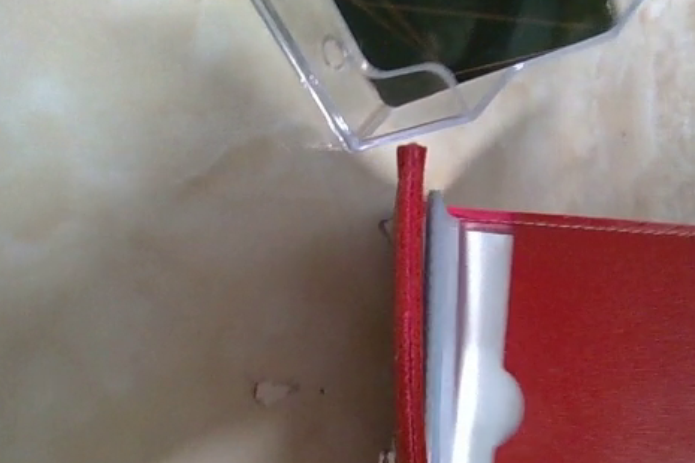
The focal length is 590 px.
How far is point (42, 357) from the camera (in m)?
0.090
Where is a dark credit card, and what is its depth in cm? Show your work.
Position in the image: (477, 11)
Edge pixels: (343, 13), (612, 13)
Size in the image = 612 - 343 = 269 px
True size ≈ 5.3 cm
Distance = focal length × true size / size in the image = 590 × 5.3 / 269 = 11.6 cm
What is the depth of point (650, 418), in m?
0.143
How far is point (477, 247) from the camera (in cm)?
13.4
